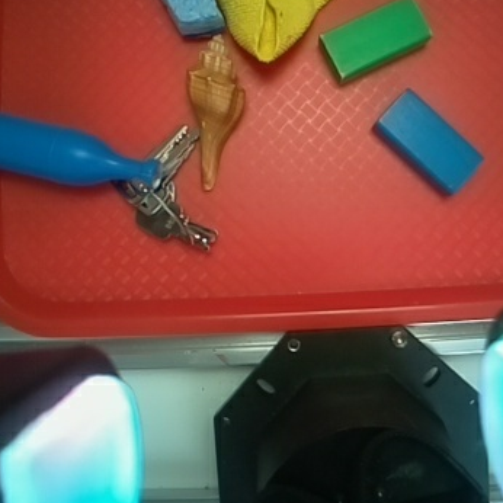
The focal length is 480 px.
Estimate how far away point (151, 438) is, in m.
0.279
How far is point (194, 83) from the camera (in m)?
0.264
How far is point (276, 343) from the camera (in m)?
0.277
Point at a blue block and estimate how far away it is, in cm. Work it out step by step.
Position in the image: (429, 141)
Edges: (390, 107), (468, 181)
Apparent size = sqrt((468 - 390)**2 + (181 - 107)**2) = 108 px
Actual size ~ 6.3 cm
Depth = focal length * actual size / apparent size = 480 * 6.3 / 108 = 28.0 cm
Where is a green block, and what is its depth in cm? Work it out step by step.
Position in the image: (374, 38)
Edges: (328, 60), (423, 16)
Apparent size = sqrt((423 - 328)**2 + (60 - 16)**2) = 105 px
Actual size ~ 6.1 cm
Depth = focal length * actual size / apparent size = 480 * 6.1 / 105 = 27.9 cm
